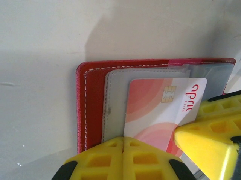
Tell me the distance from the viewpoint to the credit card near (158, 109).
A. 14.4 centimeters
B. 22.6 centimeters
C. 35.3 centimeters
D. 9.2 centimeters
D
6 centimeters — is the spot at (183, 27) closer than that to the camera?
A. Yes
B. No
B
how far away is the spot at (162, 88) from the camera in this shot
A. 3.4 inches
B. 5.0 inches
A
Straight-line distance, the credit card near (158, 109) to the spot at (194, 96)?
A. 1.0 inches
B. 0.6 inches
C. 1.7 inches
A
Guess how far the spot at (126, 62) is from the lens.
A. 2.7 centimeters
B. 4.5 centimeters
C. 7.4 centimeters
C
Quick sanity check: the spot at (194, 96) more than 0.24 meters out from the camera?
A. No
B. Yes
A
